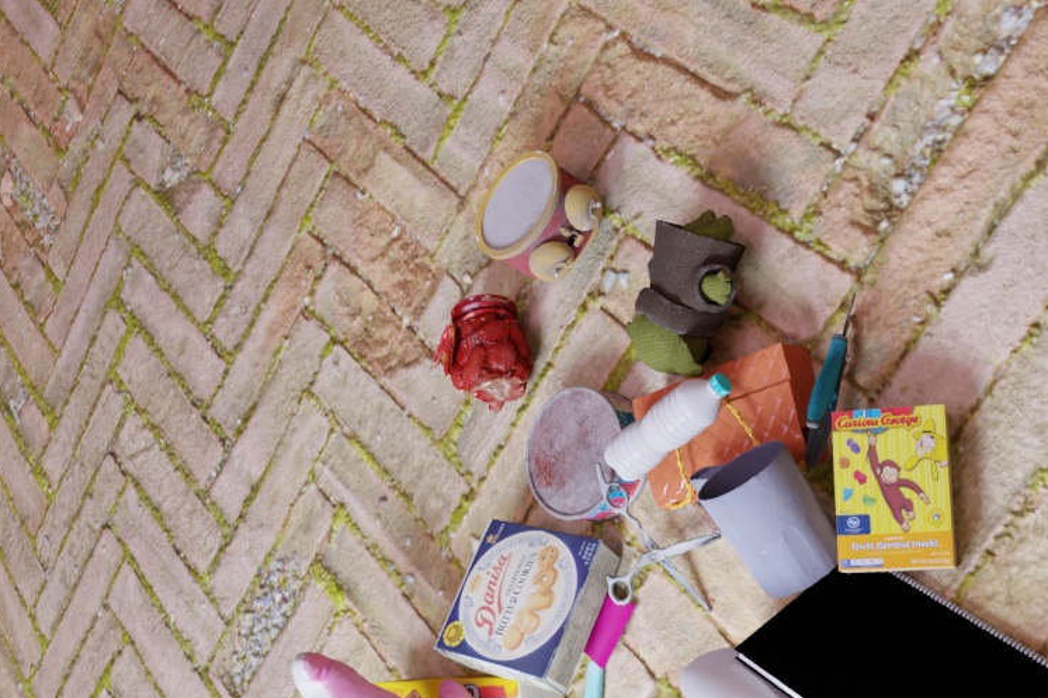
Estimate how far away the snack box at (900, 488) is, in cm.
102.4
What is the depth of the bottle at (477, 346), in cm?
133.9
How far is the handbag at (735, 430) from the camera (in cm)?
115.0
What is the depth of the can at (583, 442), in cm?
126.1
